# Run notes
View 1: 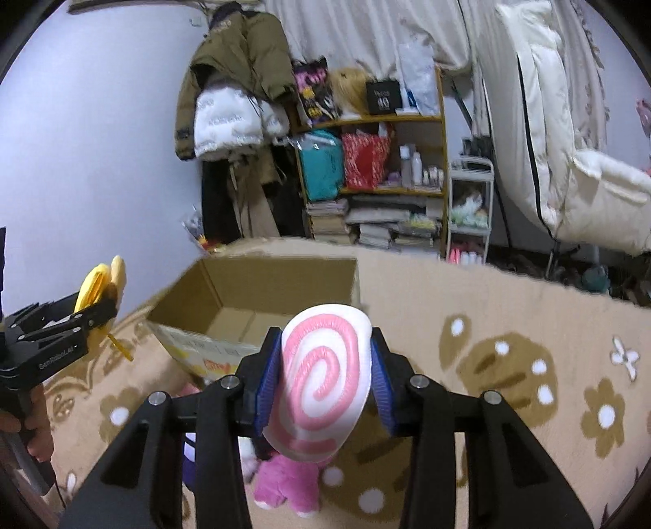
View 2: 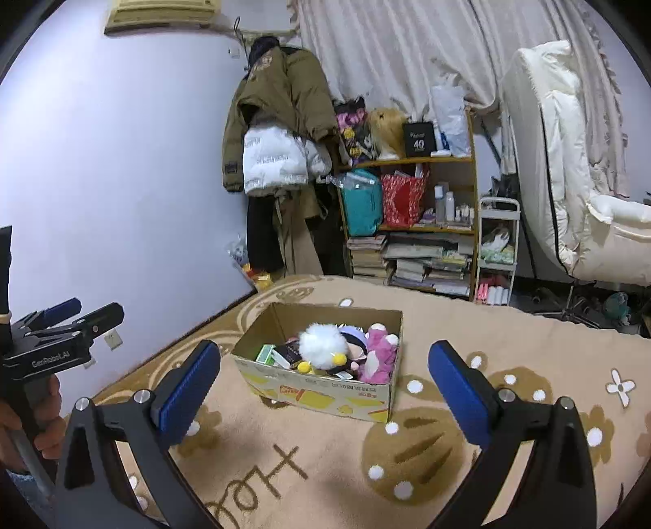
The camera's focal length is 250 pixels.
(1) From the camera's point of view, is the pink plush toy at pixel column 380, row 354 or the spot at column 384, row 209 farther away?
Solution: spot at column 384, row 209
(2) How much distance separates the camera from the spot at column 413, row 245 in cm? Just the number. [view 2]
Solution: 123.0
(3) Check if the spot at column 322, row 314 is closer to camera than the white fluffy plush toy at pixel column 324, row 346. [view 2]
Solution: no
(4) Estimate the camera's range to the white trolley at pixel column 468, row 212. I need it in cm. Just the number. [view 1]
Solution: 92.8
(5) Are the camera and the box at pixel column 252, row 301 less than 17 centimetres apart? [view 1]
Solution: no
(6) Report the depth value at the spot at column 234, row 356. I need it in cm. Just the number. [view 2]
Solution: 34.8
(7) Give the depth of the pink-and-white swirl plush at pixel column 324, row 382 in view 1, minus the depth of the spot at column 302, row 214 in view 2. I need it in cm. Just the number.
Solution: -123.6
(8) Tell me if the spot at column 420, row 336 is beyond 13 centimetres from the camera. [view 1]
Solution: yes
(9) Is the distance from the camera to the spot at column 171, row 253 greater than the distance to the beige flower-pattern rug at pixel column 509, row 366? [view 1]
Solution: yes
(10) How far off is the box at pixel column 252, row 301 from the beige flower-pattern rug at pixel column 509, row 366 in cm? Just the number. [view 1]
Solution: 39.2
